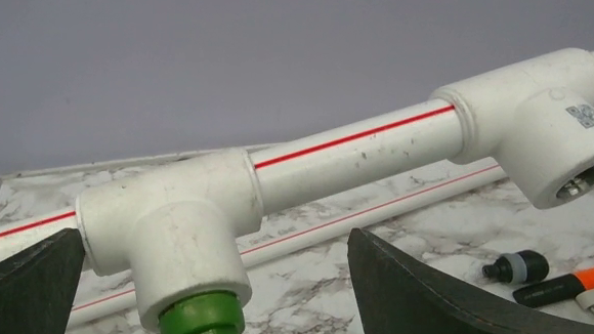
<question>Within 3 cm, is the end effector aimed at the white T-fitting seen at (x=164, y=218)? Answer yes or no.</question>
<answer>yes</answer>
